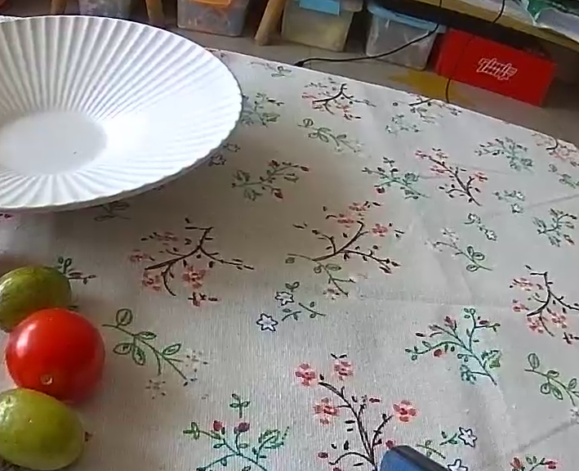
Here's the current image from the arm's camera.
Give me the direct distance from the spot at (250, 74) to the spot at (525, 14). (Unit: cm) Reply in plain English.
approx 97.5 centimeters
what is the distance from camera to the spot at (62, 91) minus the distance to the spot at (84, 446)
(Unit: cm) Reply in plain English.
by 15.9 centimeters
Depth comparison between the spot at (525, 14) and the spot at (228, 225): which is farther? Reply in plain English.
Looks like the spot at (525, 14).
